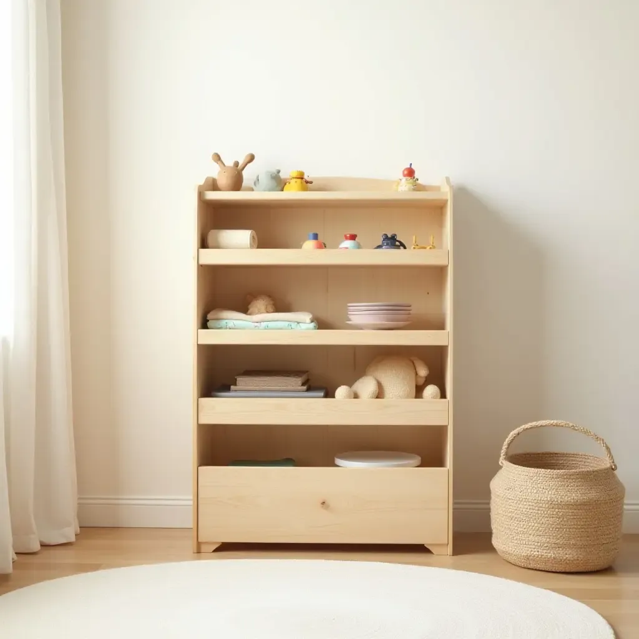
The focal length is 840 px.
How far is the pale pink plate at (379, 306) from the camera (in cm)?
273.4
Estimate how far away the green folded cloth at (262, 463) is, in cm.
288.9
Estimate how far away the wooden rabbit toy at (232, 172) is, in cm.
283.6
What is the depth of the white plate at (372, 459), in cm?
277.5
